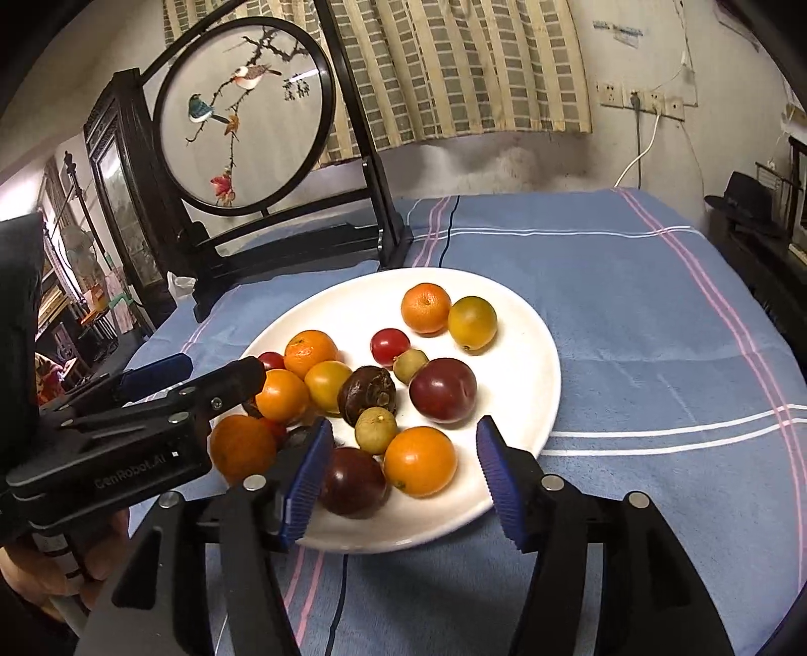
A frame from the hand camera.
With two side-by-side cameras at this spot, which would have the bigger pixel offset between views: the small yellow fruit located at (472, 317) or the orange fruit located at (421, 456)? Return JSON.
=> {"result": "the orange fruit"}
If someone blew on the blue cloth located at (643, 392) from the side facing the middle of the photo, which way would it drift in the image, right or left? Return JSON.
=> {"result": "right"}
